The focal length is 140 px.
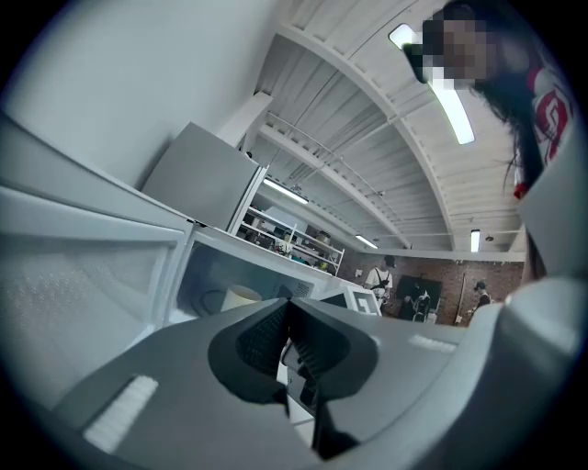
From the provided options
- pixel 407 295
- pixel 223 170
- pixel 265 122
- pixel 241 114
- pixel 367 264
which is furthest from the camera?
pixel 367 264

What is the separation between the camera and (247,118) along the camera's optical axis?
3.977ft

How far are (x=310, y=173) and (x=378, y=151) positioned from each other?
125.2 centimetres

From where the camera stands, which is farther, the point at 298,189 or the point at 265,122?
the point at 298,189

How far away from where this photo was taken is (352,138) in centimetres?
159.4

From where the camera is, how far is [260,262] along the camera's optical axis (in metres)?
0.254

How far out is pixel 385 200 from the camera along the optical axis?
2.495 m

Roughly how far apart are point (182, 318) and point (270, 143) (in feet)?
8.875

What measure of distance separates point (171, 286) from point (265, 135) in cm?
235.2

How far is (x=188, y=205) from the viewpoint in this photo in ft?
1.791

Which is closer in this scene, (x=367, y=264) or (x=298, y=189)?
(x=298, y=189)

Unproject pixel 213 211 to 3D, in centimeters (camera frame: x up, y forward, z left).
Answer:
(10.6, 61.4, 38.2)

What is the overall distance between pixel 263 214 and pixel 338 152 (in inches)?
79.71

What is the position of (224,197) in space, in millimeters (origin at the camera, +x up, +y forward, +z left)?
(179, 641, 340)

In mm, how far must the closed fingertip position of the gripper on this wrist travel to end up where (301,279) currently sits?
181

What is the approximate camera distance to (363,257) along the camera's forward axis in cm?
394.2

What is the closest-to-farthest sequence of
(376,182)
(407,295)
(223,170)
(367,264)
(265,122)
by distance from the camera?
(223,170) → (265,122) → (376,182) → (407,295) → (367,264)

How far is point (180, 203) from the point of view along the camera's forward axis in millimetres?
524

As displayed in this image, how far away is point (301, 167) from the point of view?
2.598 m

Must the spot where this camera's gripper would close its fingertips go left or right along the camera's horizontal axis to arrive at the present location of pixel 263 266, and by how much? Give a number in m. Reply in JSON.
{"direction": "left", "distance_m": 0.064}

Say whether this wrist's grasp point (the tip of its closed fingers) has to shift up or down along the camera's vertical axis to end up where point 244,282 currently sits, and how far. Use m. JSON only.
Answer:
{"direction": "down", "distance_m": 0.107}

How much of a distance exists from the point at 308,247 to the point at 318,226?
0.682 metres

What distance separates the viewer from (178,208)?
521 mm

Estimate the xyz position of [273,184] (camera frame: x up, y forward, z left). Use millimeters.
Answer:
(1022, 2750, 402)

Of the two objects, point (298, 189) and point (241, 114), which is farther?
point (298, 189)

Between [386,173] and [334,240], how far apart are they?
2550 millimetres

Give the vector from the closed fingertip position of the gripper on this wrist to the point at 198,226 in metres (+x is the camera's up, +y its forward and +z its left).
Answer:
(0.066, 0.100, 0.168)
